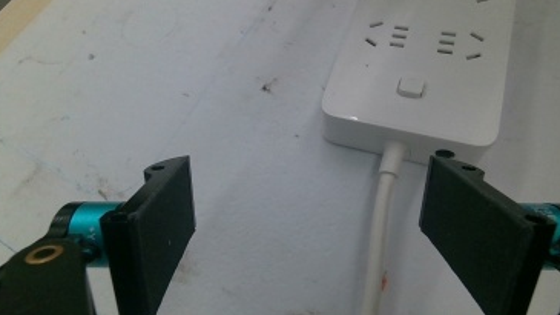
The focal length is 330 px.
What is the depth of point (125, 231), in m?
0.071
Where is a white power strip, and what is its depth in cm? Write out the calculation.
Position in the image: (415, 91)
Opposite edges: (337, 59), (503, 80)
Size in the image = √((503 − 337)² + (80 − 59)²) = 167 px
Real size ≈ 8.4 cm
Distance = focal length × real size / size in the image = 330 × 8.4 / 167 = 16.6 cm
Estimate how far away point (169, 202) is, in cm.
9.0
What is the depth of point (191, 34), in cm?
26.0
